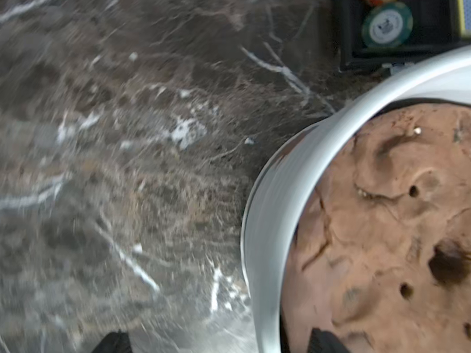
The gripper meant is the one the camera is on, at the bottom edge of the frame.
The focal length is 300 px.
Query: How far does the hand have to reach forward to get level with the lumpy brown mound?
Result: The lumpy brown mound: 61 mm.
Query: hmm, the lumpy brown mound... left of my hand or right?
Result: The answer is right.
